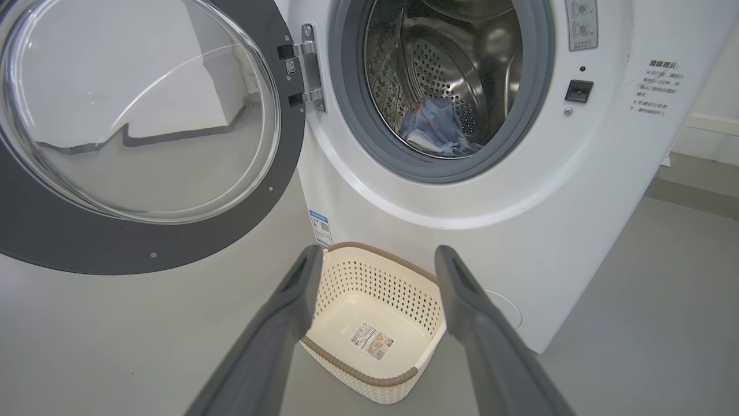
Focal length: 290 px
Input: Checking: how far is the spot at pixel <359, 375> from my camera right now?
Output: Roughly 0.360 m.
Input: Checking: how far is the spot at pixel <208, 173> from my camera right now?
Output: Roughly 0.418 m.
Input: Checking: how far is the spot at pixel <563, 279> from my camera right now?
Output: Roughly 0.373 m.
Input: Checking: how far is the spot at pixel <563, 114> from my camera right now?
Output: Roughly 0.296 m.
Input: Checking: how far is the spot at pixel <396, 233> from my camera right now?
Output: Roughly 0.536 m.
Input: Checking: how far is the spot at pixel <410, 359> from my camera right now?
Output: Roughly 0.500 m.
